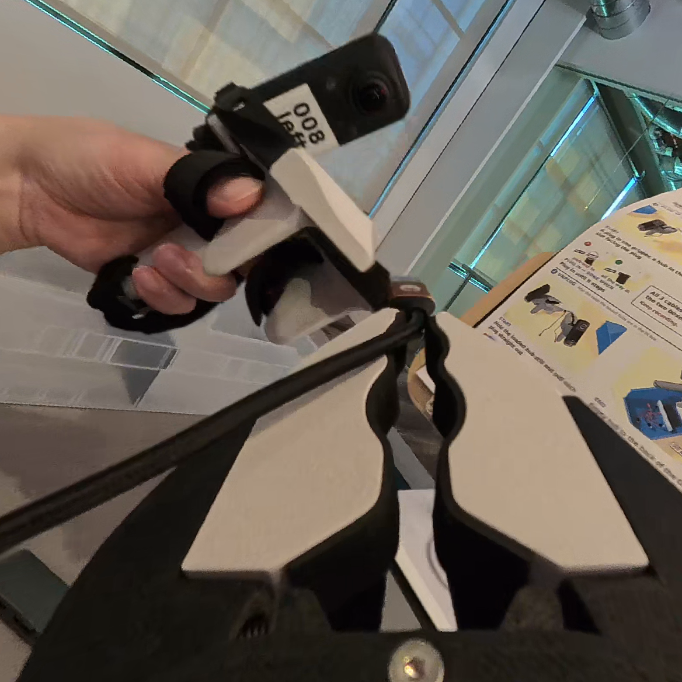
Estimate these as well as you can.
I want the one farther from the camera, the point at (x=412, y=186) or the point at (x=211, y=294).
The point at (x=412, y=186).
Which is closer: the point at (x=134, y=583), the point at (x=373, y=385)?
The point at (x=134, y=583).
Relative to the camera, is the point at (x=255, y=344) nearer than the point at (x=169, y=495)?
No.
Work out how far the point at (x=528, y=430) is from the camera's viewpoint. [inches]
3.2 inches.
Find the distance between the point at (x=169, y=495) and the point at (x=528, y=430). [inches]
2.4 inches.
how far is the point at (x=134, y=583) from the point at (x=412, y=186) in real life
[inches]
150.3 inches.
